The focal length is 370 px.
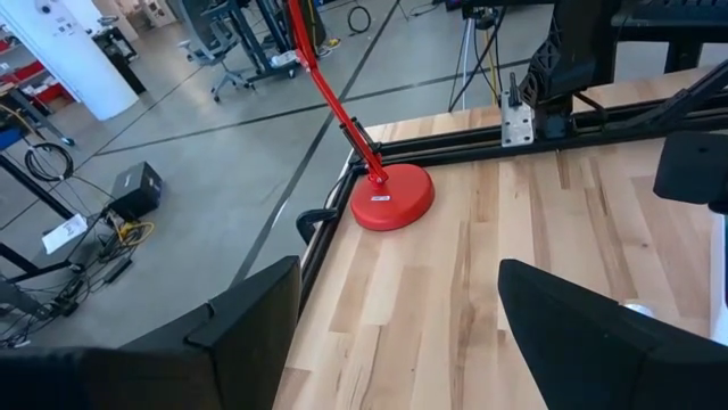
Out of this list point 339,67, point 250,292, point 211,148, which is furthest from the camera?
point 339,67

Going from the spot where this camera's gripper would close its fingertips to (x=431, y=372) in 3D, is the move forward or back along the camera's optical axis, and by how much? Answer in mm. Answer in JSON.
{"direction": "forward", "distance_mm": 304}

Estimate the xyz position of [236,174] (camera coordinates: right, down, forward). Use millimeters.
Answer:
(-1007, -258, 2824)

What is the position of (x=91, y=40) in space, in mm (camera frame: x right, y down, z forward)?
(-3499, -2131, 4620)

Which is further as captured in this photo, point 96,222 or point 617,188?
point 96,222

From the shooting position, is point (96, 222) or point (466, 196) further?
point (96, 222)

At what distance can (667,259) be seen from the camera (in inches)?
16.23

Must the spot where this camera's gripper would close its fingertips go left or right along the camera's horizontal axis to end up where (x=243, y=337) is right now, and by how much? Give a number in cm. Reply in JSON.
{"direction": "left", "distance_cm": 3.4}

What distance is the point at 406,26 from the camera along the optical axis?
4.003 metres

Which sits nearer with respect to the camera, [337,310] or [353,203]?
[337,310]

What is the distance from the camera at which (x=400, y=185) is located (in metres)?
0.633

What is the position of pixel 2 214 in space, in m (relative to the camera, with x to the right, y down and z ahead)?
(-3.521, 0.060, 3.525)

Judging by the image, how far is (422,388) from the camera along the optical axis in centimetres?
40.3

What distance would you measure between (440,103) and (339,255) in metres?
2.218

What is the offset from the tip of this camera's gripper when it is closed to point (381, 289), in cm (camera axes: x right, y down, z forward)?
(1.0, 9.6, 41.2)

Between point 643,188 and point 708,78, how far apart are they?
0.167m

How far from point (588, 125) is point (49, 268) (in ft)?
10.409

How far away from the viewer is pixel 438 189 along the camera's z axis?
633 millimetres

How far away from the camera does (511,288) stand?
99 millimetres

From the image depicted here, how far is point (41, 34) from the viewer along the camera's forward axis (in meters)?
4.311

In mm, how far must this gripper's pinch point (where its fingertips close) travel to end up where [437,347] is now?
360

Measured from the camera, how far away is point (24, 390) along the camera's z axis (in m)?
0.037

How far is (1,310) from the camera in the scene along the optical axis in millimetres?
2362

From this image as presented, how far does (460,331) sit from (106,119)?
6.260 metres

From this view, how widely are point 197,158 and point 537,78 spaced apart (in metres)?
3.279

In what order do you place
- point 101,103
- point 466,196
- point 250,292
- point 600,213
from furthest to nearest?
point 101,103, point 466,196, point 600,213, point 250,292

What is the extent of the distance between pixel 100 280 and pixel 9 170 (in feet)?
3.287
